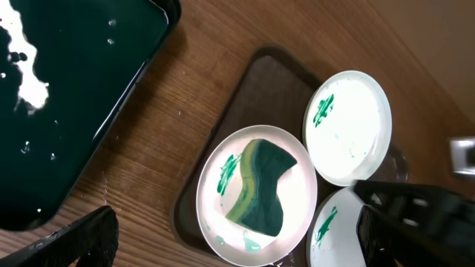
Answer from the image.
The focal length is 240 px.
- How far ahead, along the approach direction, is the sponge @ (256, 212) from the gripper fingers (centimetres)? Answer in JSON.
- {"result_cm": 14.9}
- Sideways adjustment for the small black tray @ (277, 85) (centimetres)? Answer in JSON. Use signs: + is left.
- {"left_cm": -5.9}
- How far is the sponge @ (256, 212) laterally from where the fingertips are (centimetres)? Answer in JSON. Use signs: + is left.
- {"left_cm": -2.3}
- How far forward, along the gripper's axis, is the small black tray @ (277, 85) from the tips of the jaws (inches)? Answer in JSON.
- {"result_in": 11.2}
